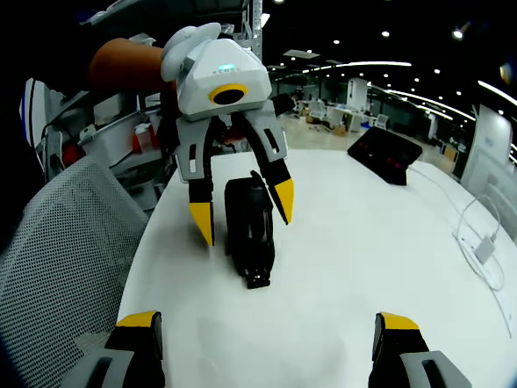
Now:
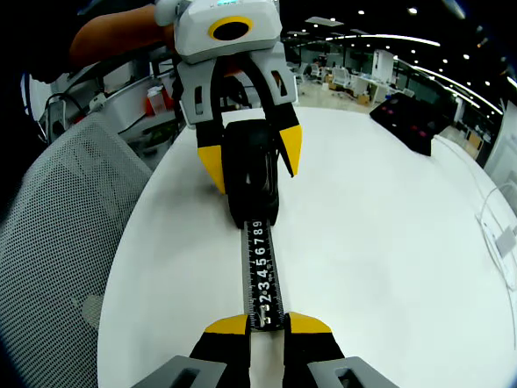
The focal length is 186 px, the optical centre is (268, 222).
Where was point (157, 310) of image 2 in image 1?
[170, 352]
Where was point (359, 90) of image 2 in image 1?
[335, 121]
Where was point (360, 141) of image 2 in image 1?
[340, 182]
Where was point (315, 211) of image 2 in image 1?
[305, 255]
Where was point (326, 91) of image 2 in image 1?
[304, 125]
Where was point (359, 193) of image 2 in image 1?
[343, 234]
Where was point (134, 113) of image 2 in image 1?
[122, 149]
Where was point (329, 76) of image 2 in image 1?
[306, 110]
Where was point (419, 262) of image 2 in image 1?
[402, 287]
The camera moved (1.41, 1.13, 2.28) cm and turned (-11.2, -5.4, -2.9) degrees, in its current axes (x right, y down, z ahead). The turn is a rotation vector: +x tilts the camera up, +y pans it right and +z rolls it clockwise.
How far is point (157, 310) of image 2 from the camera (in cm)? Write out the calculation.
Match in image 1: (170, 352)
Lens distortion: too large to triangulate
Depth ≈ 12.6 cm
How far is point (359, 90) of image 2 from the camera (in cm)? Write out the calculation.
Match in image 1: (335, 121)
Lens distortion: too large to triangulate
Depth ≈ 277.0 cm
